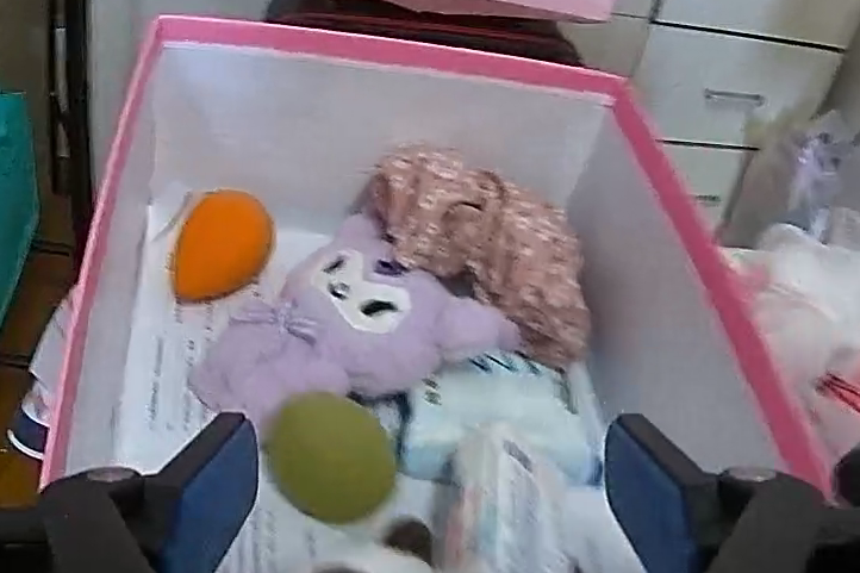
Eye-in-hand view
Would a finger opening of 30 mm be too small for the green ball at 329,454?
A: No
B: Yes

B

Is the orange ball at 223,244 small enough across to fit between gripper fingers set to 20 mm?
A: Yes
B: No

B

Toward the green ball at 329,454, how far does the orange ball at 223,244 need to go in each camera direction: left/right, up/down, forward/back?
A: 52 mm left, 67 mm down and 82 mm back
B: 52 mm right, 67 mm up and 82 mm back
C: 52 mm left, 67 mm up and 82 mm back
D: 52 mm right, 67 mm down and 82 mm back

D

In the displayed image, does the pink-rimmed white-lined storage box at 290,114 lie down or up relative to the orange ball at 223,244?
A: up
B: down

A

The camera is staying still. Which way should the pink-rimmed white-lined storage box at 290,114 move so it's centred from side to side in the photo?
A: right
B: left

A

